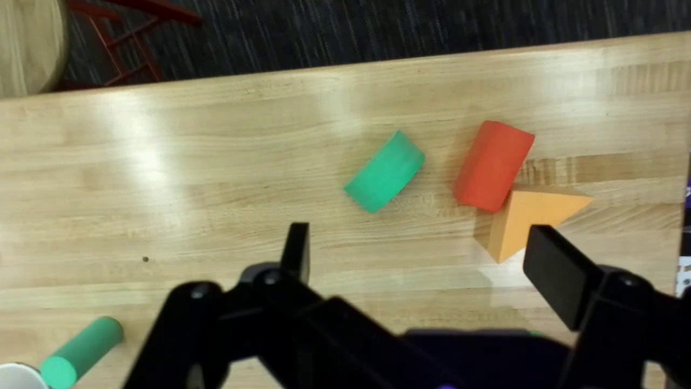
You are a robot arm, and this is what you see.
1. What distance is the red block at pixel 494,167 from the camera at?
Roughly 348 mm from the viewpoint.
2. length the green half-round block at pixel 385,171 please
Roughly 77 mm at its longest.
3. I'm curious how wide the green half-round block at pixel 385,171 is.
About 39 mm across.
4. How far is the green half-round block at pixel 385,171 from the orange triangle at pixel 532,215?
About 139 mm, straight-line.
